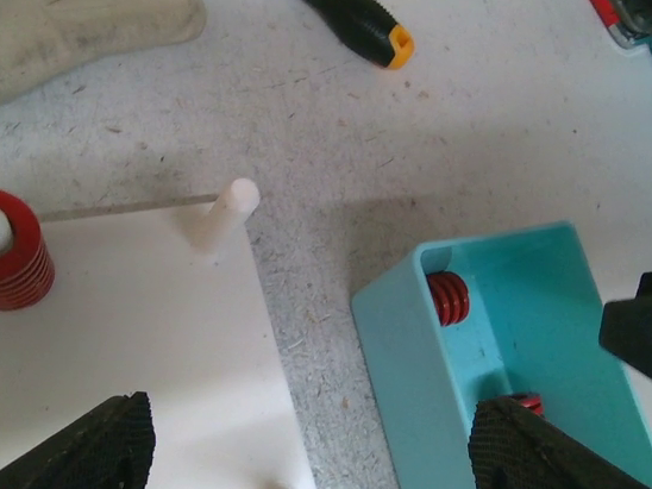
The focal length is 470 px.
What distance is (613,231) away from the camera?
1.254 ft

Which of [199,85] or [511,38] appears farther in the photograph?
[511,38]

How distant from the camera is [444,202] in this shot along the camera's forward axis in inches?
12.21

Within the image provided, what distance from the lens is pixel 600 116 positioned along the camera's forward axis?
427mm

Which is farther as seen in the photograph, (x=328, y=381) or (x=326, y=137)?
(x=326, y=137)

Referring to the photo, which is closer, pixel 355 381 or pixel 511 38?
pixel 355 381

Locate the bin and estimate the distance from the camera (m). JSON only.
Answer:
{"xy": [402, 351], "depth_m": 0.206}

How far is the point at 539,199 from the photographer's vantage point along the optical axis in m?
0.354

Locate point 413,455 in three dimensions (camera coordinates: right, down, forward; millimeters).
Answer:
(41, 99, 215)

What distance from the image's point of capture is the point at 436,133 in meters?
0.327

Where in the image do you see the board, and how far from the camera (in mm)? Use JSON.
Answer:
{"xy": [129, 327], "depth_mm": 191}

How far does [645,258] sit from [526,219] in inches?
5.31

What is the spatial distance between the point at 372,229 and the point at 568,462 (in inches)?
8.62

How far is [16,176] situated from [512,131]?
13.02 inches

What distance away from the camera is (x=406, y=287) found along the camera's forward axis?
0.647 feet

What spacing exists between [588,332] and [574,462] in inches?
7.99

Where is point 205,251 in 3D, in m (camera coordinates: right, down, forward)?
(-0.056, 0.003, 0.212)

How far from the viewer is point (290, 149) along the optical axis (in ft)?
0.890

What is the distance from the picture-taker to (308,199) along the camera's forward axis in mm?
266
